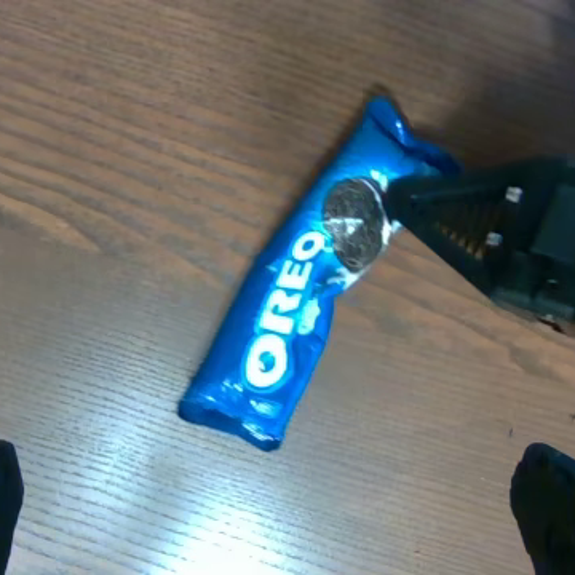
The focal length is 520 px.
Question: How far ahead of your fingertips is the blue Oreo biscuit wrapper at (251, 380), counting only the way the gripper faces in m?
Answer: 0.154 meters

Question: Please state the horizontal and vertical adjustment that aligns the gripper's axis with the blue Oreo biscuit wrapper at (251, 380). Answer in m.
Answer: left by 0.007 meters and down by 0.092 meters

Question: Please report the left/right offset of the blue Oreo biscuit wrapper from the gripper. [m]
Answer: left by 0.007 meters

